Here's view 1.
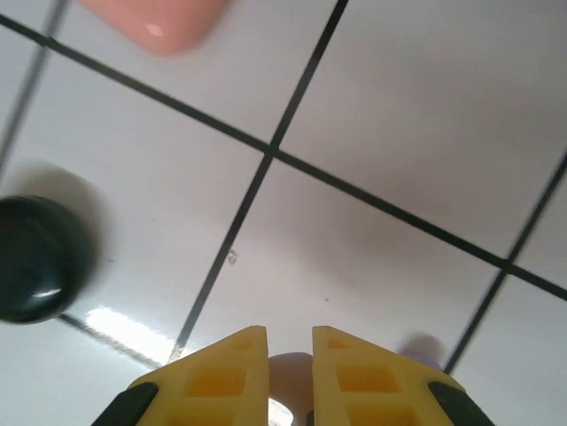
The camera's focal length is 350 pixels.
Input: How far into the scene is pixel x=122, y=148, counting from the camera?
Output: Pixel x=122, y=148 sits 13.9 centimeters from the camera.
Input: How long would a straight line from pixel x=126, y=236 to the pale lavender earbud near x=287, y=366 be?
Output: Pixel x=126, y=236 and the pale lavender earbud near x=287, y=366 are 8.7 centimeters apart.
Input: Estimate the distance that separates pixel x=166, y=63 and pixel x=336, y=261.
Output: A string stretched from pixel x=166, y=63 to pixel x=336, y=261 would measure 10.1 centimeters.
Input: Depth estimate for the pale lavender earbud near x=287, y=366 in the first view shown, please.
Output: The pale lavender earbud near x=287, y=366 in the first view shown is at a depth of 9.1 centimeters.
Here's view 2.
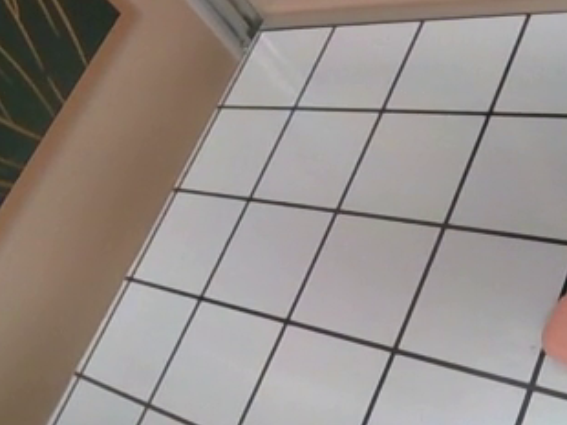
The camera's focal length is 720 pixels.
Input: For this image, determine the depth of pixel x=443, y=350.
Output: Relative to the camera, pixel x=443, y=350 sits at a depth of 47.1 centimeters.
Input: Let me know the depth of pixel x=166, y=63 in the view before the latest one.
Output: The distance from the camera to pixel x=166, y=63 in the view before the latest one comes out to 13.5 centimeters.
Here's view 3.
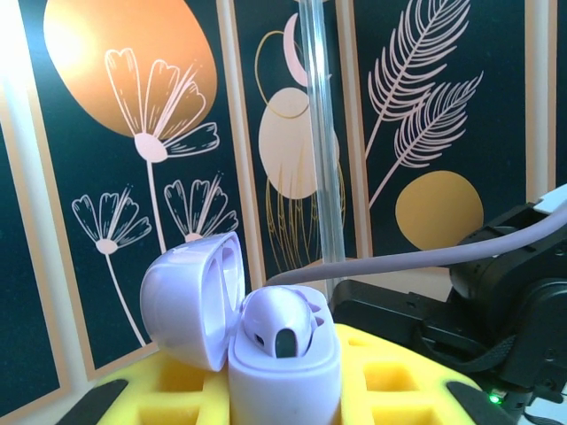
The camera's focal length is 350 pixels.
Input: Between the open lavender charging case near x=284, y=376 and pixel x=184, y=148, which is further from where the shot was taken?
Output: Comparing how far pixel x=184, y=148 and the open lavender charging case near x=284, y=376 are from the camera, the farther is pixel x=184, y=148.
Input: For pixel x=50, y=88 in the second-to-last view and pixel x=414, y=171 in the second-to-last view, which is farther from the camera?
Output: Comparing pixel x=50, y=88 in the second-to-last view with pixel x=414, y=171 in the second-to-last view, the object at greater depth is pixel x=50, y=88 in the second-to-last view.
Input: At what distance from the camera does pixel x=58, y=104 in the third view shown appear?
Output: The depth of pixel x=58, y=104 in the third view shown is 43.9 centimeters.
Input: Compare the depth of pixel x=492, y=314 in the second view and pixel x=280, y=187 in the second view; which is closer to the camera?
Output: Of pixel x=492, y=314 in the second view and pixel x=280, y=187 in the second view, nearest the camera position is pixel x=492, y=314 in the second view.
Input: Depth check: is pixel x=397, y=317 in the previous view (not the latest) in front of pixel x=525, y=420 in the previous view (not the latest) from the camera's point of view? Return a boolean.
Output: false
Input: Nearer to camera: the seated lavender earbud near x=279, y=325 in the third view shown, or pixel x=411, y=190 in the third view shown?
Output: Of pixel x=411, y=190 in the third view shown and the seated lavender earbud near x=279, y=325 in the third view shown, the one nearer the lens is the seated lavender earbud near x=279, y=325 in the third view shown.
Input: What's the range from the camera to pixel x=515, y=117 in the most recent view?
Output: Pixel x=515, y=117 in the most recent view sits 60.9 centimeters from the camera.
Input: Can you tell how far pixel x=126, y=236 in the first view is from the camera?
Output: The picture puts pixel x=126, y=236 in the first view at a depth of 14.1 centimeters.
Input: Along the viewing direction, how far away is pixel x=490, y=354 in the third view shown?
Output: The z-distance from the camera to pixel x=490, y=354 in the third view shown is 17.9 centimeters.
